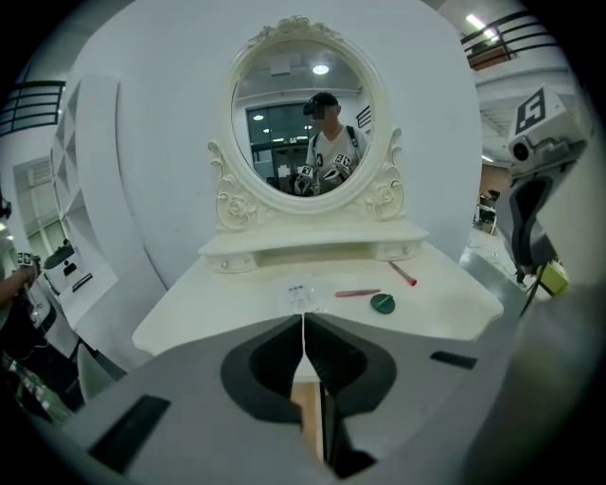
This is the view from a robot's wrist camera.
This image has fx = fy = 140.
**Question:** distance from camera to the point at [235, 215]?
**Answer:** 46.4 cm

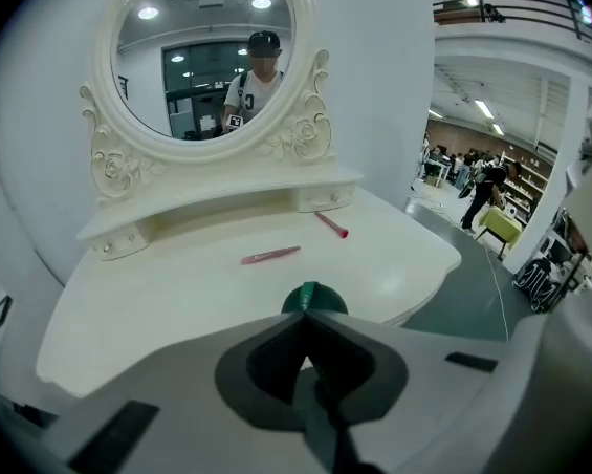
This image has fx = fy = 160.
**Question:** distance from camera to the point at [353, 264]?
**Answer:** 26.7 cm

